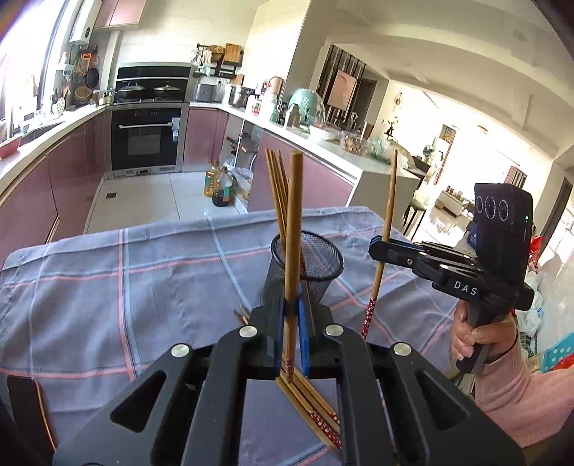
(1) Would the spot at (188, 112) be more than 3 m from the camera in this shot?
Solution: no
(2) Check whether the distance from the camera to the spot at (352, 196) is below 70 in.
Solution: yes
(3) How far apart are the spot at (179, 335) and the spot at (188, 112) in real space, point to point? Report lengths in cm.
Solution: My estimate is 228.6 cm.
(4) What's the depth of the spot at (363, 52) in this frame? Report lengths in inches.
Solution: Estimated at 106.6 in.
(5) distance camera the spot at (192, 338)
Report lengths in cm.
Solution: Estimated at 22.0 cm.
